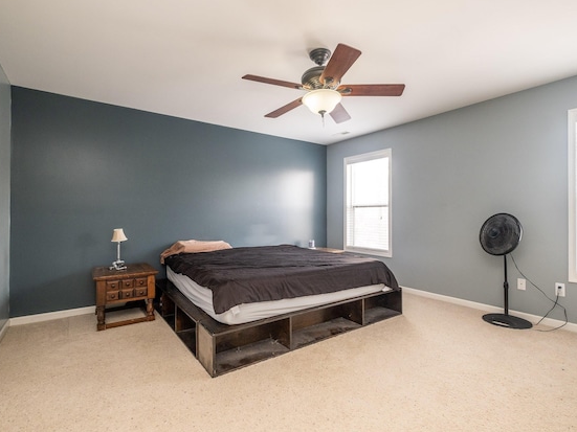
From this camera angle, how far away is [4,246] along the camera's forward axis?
309cm

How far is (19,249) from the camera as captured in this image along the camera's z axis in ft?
11.0

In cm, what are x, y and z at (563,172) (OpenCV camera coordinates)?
(278, -44, 289)

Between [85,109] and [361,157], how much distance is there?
3931 millimetres

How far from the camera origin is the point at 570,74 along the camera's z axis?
9.19 feet

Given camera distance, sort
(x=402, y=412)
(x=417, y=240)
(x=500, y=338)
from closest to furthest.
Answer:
(x=402, y=412), (x=500, y=338), (x=417, y=240)

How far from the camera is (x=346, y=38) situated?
2.27 m

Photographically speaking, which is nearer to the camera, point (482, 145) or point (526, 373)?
point (526, 373)

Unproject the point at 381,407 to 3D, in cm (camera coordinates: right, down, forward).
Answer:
(57, 115, 179)

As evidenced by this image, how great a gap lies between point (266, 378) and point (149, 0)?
104 inches

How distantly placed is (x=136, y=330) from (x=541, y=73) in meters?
4.73

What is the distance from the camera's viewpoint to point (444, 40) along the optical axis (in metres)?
2.28

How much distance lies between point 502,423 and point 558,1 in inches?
103

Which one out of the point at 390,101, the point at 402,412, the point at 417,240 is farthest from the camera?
the point at 417,240

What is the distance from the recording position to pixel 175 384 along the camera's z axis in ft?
6.90

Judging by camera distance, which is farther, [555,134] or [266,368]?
[555,134]

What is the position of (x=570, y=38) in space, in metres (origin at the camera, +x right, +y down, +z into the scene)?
(2.19, -1.38, 2.22)

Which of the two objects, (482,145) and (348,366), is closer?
(348,366)

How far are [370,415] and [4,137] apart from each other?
13.1ft

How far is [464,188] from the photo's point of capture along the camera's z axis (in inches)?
147

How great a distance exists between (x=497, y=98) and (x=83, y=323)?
17.3 feet

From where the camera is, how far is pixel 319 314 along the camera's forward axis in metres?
3.08

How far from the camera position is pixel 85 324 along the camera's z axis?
3272 millimetres
